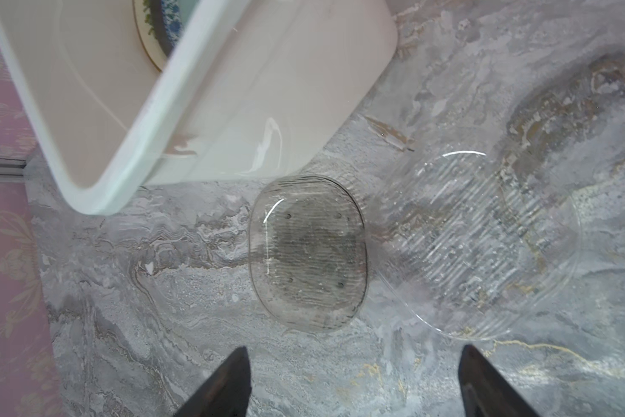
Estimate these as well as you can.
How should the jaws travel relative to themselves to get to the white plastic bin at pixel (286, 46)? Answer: 3.5 cm to the left, then 8.6 cm up, then 11.7 cm forward
